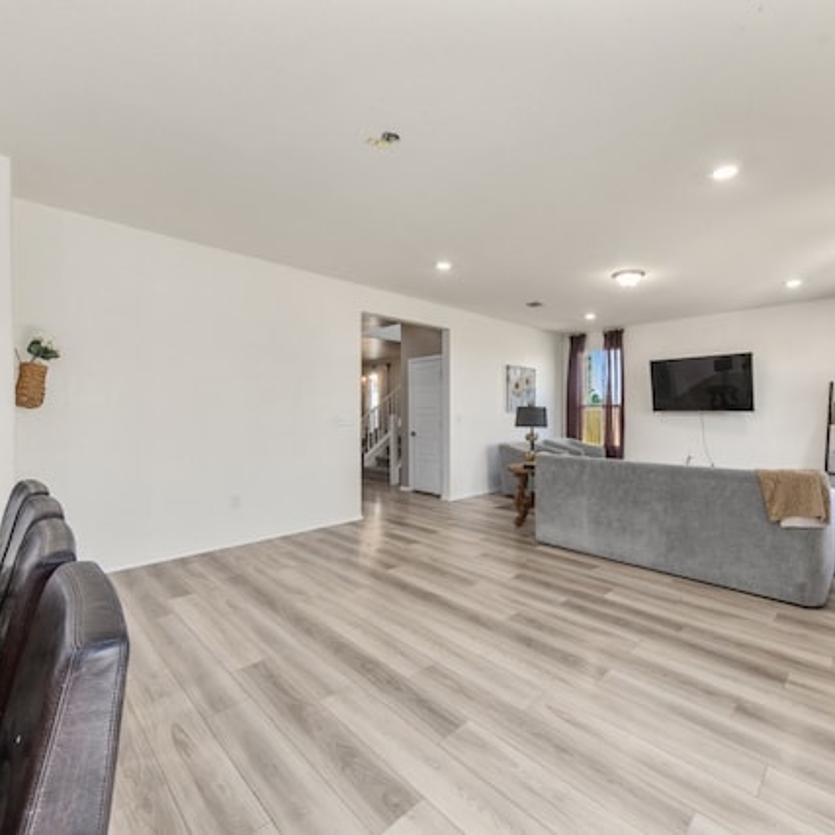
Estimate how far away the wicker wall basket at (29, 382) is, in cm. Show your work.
Endpoints: (33, 361), (28, 409)
Physical size ≈ 31.0 cm
Apparent size = √((33 − 28)² + (409 − 361)²) = 48 px
Focal length ≈ 490 px
Distance from the camera = focal length × physical size / apparent size = 490 × 31.0 / 48 = 316.5 cm
